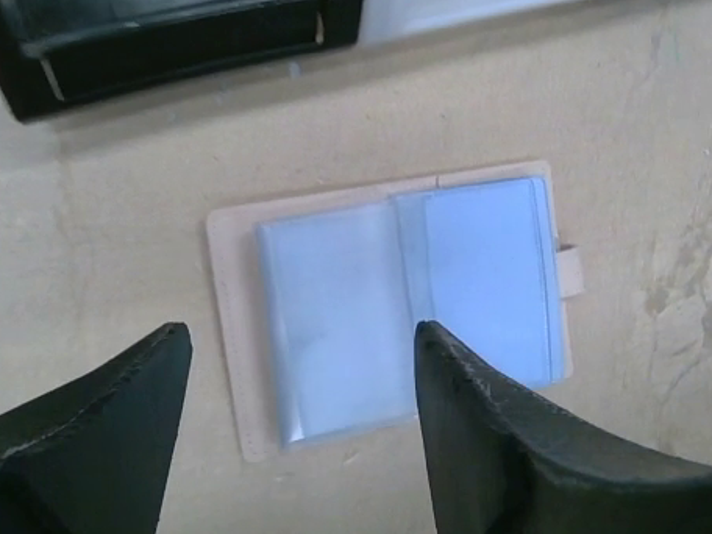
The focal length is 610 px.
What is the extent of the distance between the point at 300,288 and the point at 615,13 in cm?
20.4

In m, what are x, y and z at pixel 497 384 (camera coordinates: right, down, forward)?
(0.023, 0.019, 0.103)

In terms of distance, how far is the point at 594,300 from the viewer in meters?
0.303

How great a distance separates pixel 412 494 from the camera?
28.0 centimetres

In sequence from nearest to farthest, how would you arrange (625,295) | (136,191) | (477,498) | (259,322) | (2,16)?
(477,498), (2,16), (136,191), (259,322), (625,295)

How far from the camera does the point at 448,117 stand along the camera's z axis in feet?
0.876

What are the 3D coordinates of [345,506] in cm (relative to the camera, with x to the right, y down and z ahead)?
(-0.5, 10.4, 26.9)

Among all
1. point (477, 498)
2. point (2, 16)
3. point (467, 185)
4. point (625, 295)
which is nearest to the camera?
point (477, 498)

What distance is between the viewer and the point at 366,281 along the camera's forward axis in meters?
0.258

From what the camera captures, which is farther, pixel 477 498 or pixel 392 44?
pixel 392 44

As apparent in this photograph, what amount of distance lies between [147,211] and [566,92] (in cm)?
19.8

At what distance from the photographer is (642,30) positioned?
0.298 metres

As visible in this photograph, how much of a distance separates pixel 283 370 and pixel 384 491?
0.074 meters

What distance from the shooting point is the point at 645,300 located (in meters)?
0.314

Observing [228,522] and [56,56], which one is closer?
[56,56]

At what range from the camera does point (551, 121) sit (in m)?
0.285

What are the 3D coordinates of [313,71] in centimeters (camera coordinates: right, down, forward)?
(-1.8, -8.0, 24.4)

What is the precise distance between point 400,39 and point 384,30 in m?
0.043

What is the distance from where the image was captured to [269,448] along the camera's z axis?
0.254m

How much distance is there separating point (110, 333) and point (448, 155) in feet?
0.522

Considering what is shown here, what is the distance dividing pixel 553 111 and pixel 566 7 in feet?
0.163

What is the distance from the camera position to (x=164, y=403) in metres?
0.124
